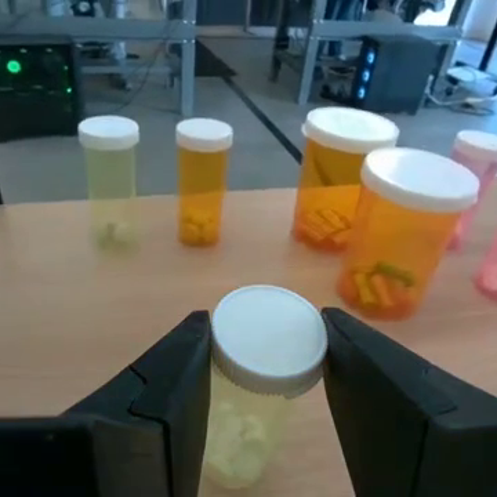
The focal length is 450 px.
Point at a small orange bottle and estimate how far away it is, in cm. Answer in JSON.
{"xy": [345, 131], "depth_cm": 20.6}
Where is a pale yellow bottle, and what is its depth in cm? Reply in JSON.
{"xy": [268, 326], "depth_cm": 9.8}
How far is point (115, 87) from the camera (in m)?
3.181
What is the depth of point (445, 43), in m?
3.160
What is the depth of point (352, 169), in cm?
20.9
